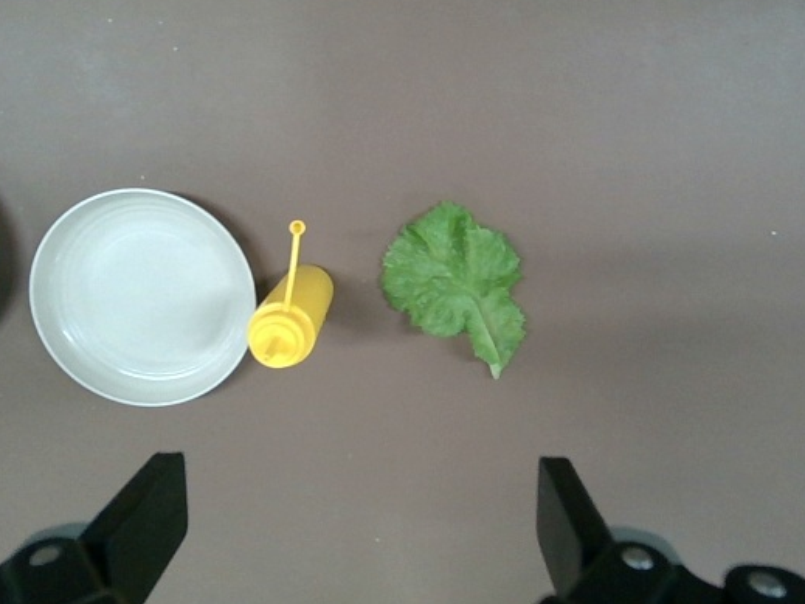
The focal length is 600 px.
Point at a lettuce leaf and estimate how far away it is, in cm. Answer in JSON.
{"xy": [450, 269], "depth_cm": 54.5}
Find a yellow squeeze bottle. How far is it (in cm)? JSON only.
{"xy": [287, 320], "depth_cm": 40.6}
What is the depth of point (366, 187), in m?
0.539
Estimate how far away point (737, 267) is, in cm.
56.4
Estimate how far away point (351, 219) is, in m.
0.544
